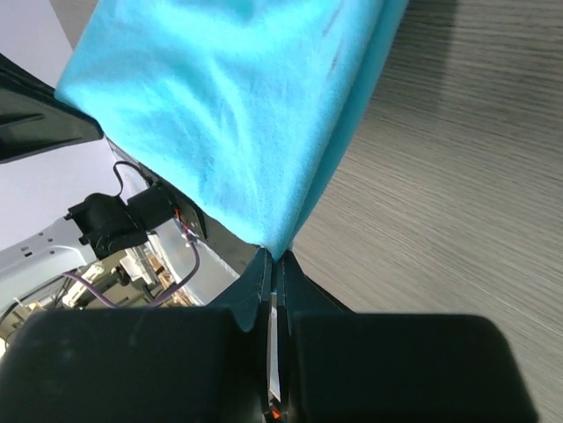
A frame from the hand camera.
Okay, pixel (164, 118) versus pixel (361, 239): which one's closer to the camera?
pixel (164, 118)
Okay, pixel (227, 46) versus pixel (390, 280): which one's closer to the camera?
pixel (227, 46)
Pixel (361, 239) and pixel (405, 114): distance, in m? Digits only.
0.105
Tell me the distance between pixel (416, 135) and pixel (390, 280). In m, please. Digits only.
0.118
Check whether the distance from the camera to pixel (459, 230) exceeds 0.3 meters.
no
